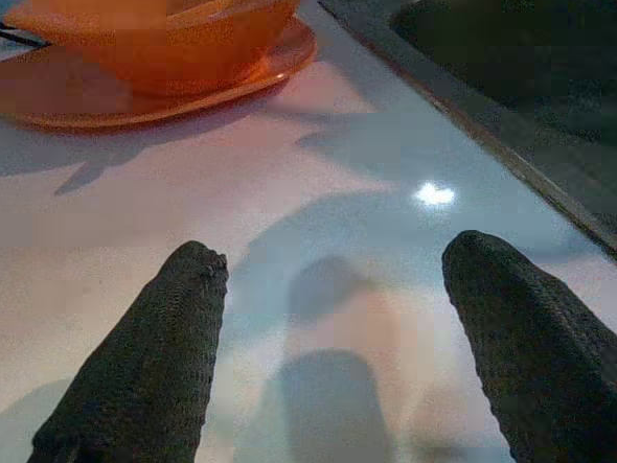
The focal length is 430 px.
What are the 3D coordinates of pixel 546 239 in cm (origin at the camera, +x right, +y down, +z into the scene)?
(8.5, 0.3, 15.0)

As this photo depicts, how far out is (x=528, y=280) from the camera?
2.95 inches

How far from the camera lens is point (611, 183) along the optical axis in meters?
0.167

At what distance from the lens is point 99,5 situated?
0.914ft

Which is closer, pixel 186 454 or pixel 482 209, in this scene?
pixel 186 454

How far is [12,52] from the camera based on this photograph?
364mm

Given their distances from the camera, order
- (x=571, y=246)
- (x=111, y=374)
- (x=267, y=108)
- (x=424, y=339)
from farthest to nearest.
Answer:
(x=267, y=108) → (x=571, y=246) → (x=424, y=339) → (x=111, y=374)

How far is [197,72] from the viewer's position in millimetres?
226

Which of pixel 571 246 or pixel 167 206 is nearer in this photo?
pixel 571 246

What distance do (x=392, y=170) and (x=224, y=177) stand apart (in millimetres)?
77

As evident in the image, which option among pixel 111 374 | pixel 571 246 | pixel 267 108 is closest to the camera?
pixel 111 374

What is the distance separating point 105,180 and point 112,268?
0.063 metres

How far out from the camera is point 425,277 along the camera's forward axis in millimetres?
142

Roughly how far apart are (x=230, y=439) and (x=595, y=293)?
0.118 metres

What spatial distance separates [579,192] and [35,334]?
0.668 feet

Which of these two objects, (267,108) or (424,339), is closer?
(424,339)

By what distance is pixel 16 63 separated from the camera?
0.975 ft

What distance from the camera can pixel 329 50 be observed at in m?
0.307

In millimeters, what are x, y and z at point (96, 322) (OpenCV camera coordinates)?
(-71, 30, 139)

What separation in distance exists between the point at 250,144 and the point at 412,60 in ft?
0.455

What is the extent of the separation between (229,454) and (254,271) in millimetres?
61

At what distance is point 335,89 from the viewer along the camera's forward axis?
255mm

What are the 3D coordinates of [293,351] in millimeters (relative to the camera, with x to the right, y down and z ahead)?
(-4, 36, 126)
